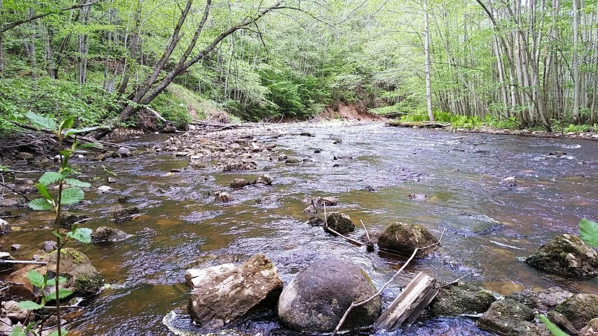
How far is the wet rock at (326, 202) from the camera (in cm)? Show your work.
Edge pixels: (311, 202), (338, 201)
Actual size ≈ 39.4 cm
Size in the image = √((338 - 311)² + (202 - 201)²) = 27 px
Focal length ≈ 340 px
Distance from the camera = focal length · actual size / size in the image = 340 · 39.4 / 27 = 496.1 cm
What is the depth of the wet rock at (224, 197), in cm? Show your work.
Edge pixels: (213, 195), (232, 197)
Actual size ≈ 30.0 cm
Size in the image = √((232 - 213)² + (197 - 195)²) = 19 px
Distance from the camera = focal length · actual size / size in the image = 340 · 30.0 / 19 = 536.8 cm
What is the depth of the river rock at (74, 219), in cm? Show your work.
Edge pixels: (60, 214), (87, 218)
Actual size ≈ 34.1 cm
Size in the image = √((87 - 60)² + (218 - 214)²) = 27 px
Distance from the camera = focal length · actual size / size in the image = 340 · 34.1 / 27 = 429.4 cm
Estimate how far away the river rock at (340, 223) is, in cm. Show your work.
Edge pixels: (327, 225), (355, 225)
Actual size ≈ 32.8 cm
Size in the image = 355 - 327 = 28 px
Distance from the camera = focal length · actual size / size in the image = 340 · 32.8 / 28 = 398.3 cm
